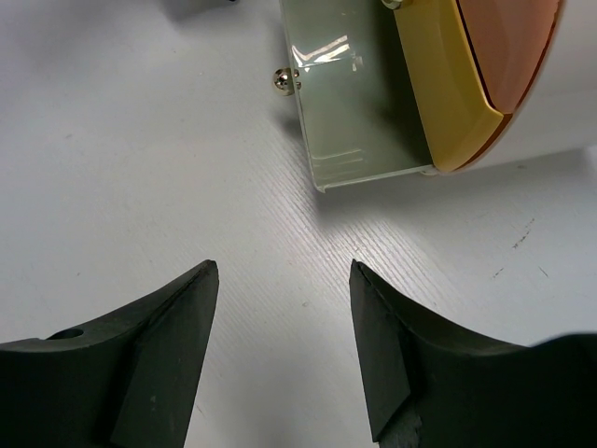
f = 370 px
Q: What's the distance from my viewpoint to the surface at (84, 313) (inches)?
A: About 13 inches.
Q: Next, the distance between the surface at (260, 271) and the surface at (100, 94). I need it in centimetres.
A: About 26 centimetres.
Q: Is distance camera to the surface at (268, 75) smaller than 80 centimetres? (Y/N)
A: Y.
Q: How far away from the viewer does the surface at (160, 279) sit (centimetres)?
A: About 34 centimetres.
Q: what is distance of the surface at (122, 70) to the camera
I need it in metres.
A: About 0.39 metres.
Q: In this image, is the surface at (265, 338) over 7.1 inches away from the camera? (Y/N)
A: Y.
